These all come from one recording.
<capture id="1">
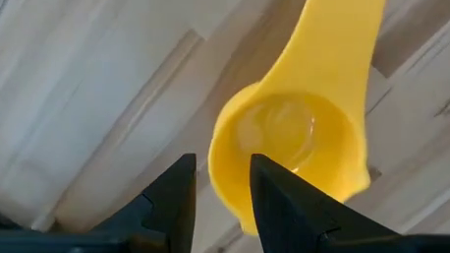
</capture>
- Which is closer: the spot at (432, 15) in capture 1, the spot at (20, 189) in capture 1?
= spot at (432, 15) in capture 1
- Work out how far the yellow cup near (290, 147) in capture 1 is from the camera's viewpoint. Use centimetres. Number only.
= 18.2
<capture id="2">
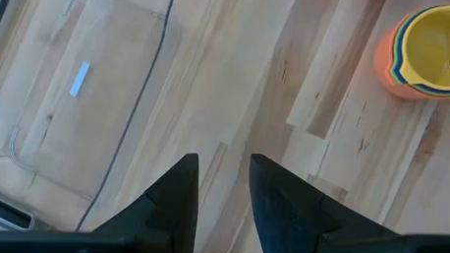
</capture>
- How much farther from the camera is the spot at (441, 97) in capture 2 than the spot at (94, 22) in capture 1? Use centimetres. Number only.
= 13.3
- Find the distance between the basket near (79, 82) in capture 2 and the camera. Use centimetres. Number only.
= 35.9
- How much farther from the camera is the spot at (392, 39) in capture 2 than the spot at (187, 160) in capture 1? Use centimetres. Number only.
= 19.7
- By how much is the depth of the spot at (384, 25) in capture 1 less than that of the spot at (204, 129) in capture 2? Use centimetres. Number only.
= 18.4
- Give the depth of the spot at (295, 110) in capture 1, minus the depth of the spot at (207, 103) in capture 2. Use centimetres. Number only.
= -18.1
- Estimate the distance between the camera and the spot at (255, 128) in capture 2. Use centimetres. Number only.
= 35.2
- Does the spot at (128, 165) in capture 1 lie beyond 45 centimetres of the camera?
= nope
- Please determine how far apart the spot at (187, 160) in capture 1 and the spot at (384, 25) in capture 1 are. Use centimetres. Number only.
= 13.4
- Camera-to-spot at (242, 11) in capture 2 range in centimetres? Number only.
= 35.3
